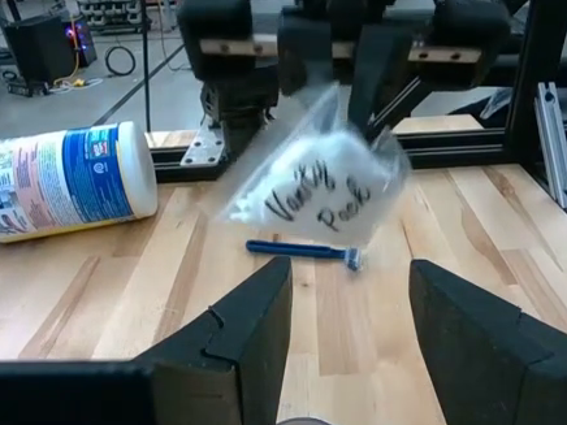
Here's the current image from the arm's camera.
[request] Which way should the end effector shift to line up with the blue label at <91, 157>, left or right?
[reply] Left.
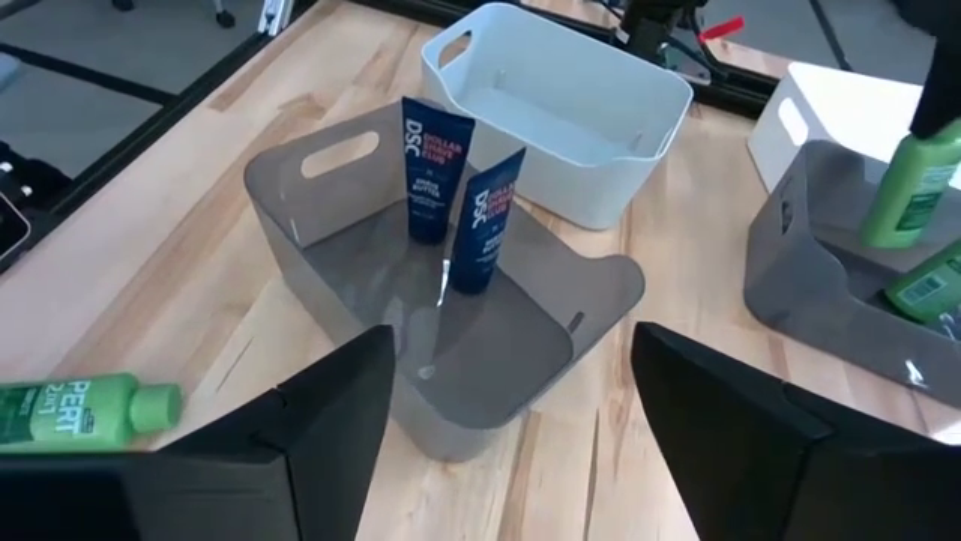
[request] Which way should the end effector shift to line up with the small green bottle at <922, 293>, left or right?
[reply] Right.
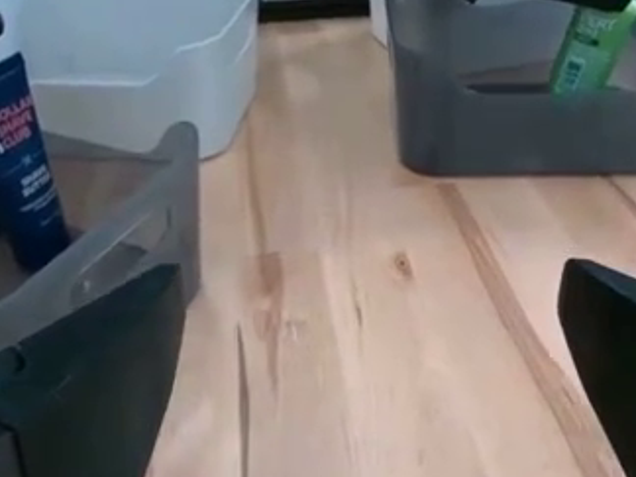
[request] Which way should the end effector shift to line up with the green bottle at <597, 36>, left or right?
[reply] Right.
